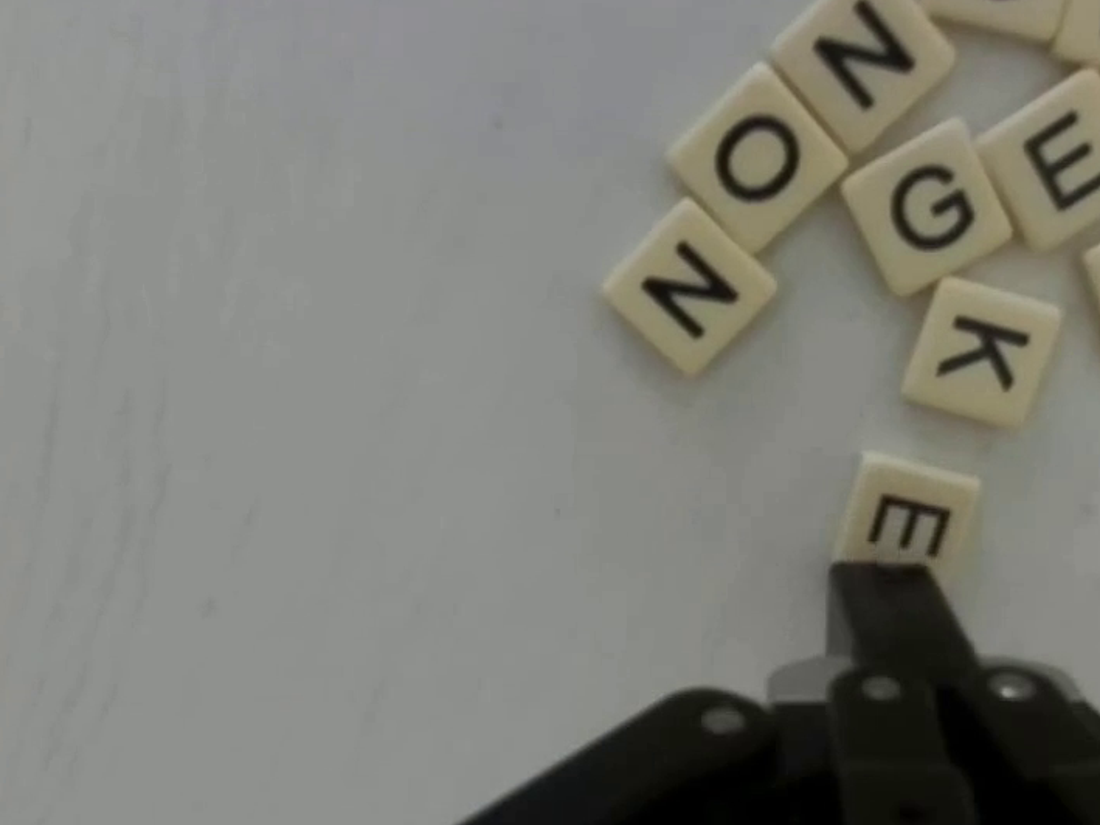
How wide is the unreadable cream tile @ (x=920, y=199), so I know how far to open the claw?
It's about 2 centimeters across.
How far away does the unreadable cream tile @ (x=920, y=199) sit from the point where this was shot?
The camera is 16 centimeters from the unreadable cream tile @ (x=920, y=199).
